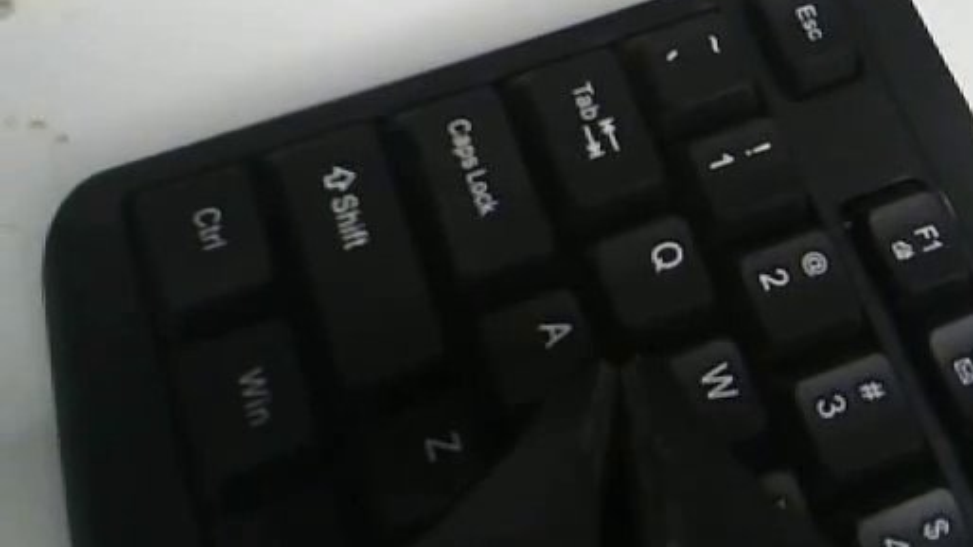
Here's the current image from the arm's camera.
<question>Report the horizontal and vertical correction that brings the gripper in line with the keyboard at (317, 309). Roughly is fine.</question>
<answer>Left by 41 mm, up by 16 mm</answer>
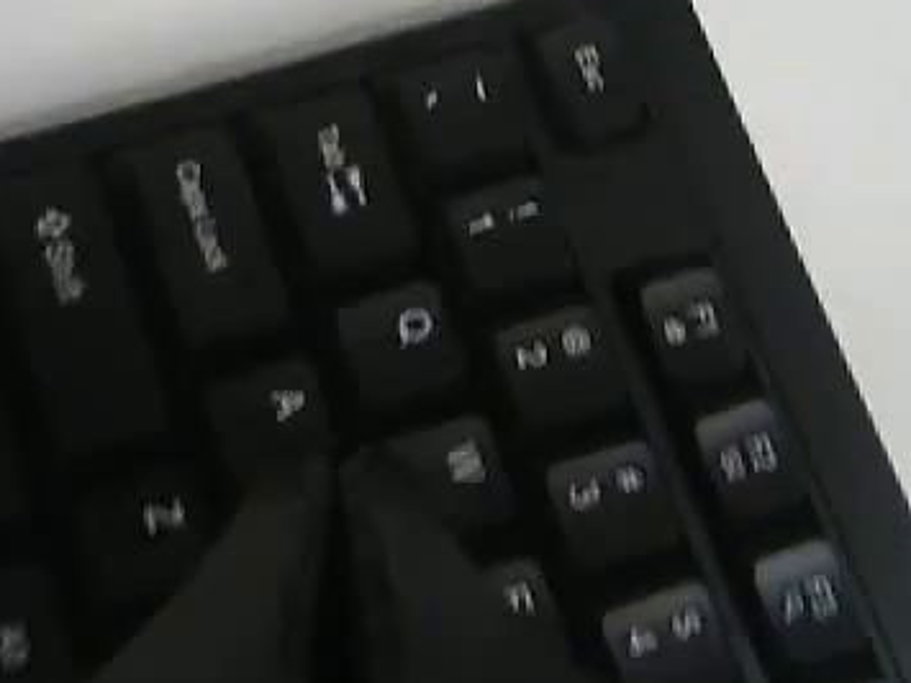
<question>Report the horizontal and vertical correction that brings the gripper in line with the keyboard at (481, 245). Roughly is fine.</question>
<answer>Right by 21 mm, up by 17 mm</answer>
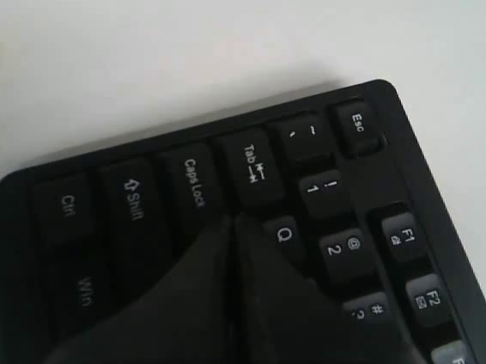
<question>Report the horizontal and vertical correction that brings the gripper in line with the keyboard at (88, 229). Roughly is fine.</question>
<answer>Left by 42 mm, up by 8 mm</answer>
